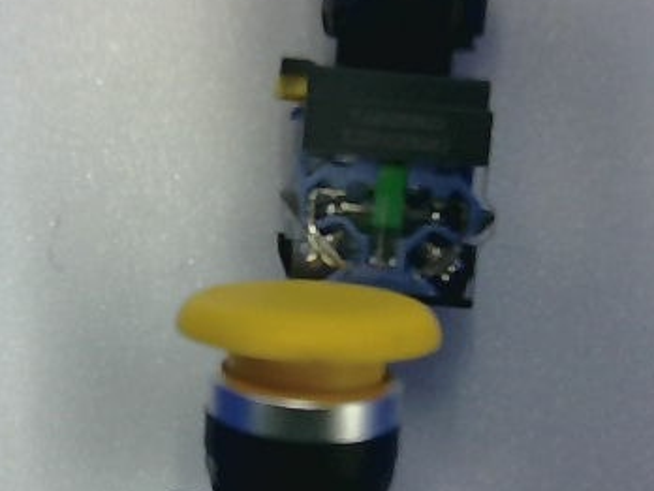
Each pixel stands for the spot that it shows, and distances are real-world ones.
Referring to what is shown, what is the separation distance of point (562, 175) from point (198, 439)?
0.09 meters

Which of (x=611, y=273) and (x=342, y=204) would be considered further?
(x=611, y=273)

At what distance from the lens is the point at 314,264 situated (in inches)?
6.13

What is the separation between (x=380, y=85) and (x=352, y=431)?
0.06m

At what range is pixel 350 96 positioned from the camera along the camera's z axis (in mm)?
151

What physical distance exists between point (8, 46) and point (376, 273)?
8.9cm

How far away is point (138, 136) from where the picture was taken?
0.18m

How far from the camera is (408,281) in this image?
15.7 centimetres

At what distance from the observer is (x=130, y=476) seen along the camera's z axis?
18.1cm

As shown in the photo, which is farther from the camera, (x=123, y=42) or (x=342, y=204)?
(x=123, y=42)

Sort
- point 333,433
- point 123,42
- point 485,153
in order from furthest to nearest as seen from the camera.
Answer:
1. point 123,42
2. point 485,153
3. point 333,433

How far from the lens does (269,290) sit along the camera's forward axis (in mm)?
141

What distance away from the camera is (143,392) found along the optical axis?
0.18 meters

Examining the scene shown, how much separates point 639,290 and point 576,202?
0.02 m

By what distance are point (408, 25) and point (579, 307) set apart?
0.07 m

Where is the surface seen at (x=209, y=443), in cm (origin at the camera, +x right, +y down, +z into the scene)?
(-1.8, 3.0, 13.2)

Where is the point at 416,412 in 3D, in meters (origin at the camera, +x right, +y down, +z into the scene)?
(0.018, 0.035, 0.185)

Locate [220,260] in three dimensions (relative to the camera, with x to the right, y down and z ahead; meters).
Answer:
(-0.022, 0.003, 0.180)

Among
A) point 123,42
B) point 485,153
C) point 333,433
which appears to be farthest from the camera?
point 123,42

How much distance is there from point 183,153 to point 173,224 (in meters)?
0.01

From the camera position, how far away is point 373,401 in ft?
0.41

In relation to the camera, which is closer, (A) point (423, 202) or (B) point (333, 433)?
(B) point (333, 433)

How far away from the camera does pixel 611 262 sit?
186mm
